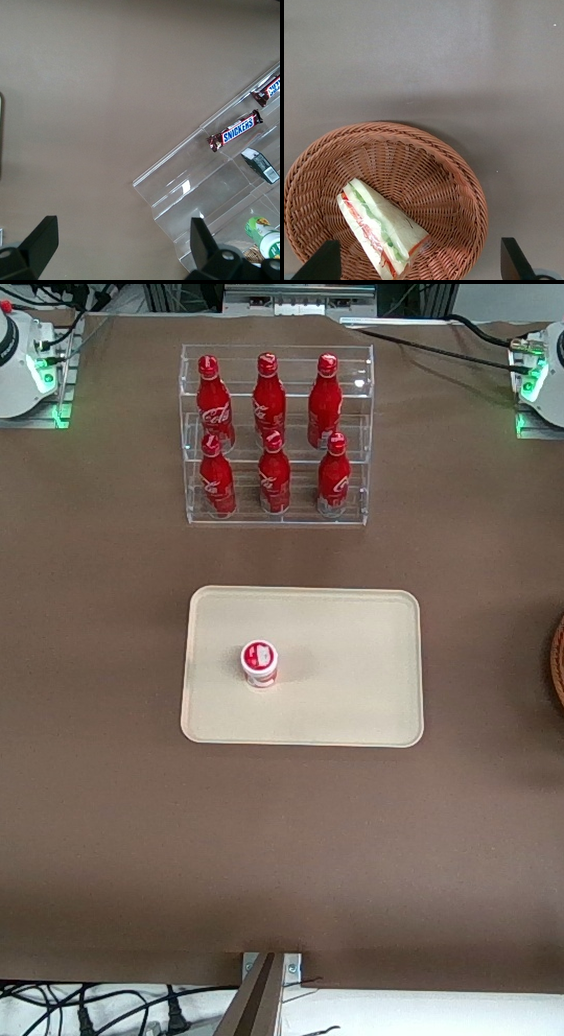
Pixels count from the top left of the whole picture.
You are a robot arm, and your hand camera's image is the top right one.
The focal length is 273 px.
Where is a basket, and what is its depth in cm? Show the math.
Location: (444, 181)
Endpoints: (308, 147), (462, 276)
Size in the image = sqrt((462 - 308)^2 + (276 - 147)^2) = 201 px
Physical size: about 29.3 cm
Depth = focal length * physical size / size in the image = 273 * 29.3 / 201 = 39.8 cm
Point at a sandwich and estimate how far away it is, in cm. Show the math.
Location: (382, 229)
Endpoints: (362, 247), (395, 206)
Size in the image = sqrt((395 - 362)^2 + (247 - 206)^2) = 53 px
Physical size: about 7.1 cm
Depth = focal length * physical size / size in the image = 273 * 7.1 / 53 = 36.6 cm
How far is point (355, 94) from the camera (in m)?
0.400
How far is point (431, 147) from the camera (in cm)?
35.9
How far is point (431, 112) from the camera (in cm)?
40.5
